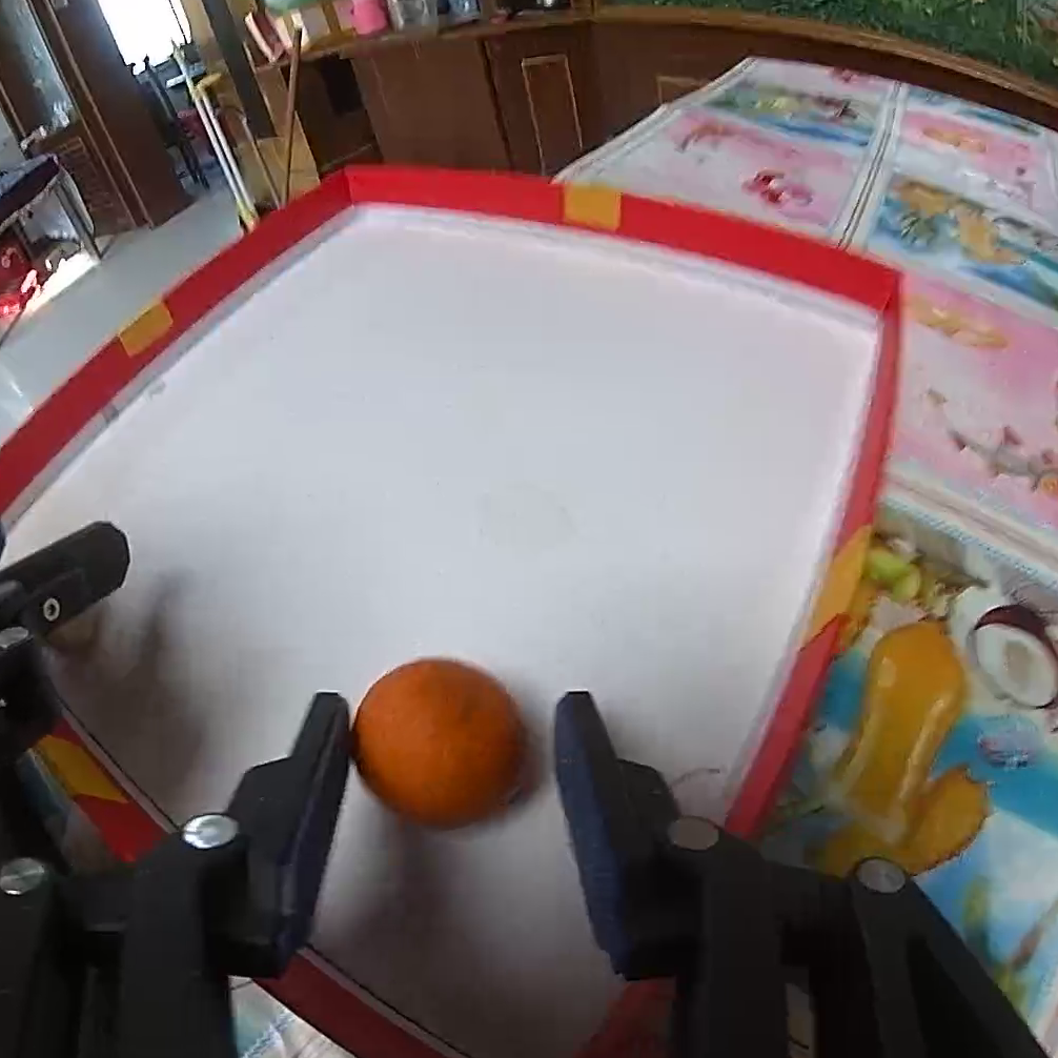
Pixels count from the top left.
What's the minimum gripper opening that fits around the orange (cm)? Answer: 3.2
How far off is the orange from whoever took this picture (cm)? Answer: 10.6
